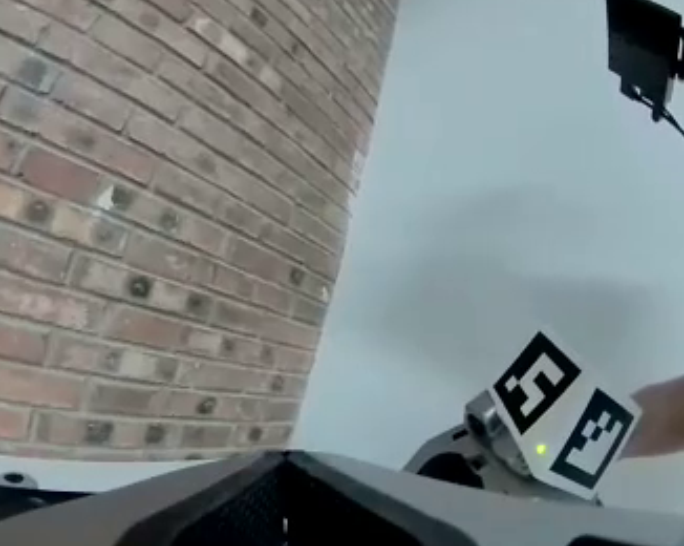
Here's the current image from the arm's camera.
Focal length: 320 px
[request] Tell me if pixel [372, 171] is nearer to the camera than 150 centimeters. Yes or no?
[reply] Yes.
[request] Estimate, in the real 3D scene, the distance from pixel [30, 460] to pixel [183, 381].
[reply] Approximately 27.6 centimeters.
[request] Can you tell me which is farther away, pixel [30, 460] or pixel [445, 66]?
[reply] Pixel [445, 66].
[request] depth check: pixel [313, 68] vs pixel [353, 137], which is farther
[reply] Pixel [353, 137].
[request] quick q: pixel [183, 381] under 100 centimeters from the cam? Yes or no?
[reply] Yes.
